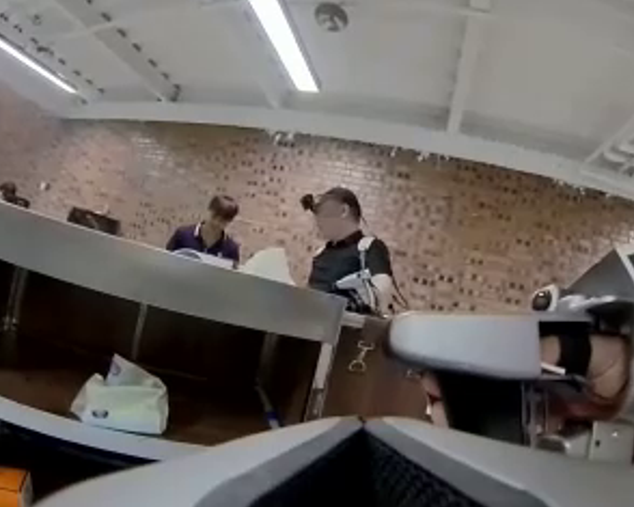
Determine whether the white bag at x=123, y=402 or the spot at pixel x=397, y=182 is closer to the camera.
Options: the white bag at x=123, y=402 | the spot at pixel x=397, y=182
the white bag at x=123, y=402

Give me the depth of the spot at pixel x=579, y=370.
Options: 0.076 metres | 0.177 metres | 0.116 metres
0.116 metres

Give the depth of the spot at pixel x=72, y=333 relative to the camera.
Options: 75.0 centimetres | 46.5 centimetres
75.0 centimetres

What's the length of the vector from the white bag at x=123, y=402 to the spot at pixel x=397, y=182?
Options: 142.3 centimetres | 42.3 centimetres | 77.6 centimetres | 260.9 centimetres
260.9 centimetres

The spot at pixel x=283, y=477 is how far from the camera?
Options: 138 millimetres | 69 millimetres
69 millimetres

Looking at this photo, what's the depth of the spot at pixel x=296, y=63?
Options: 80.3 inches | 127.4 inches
80.3 inches

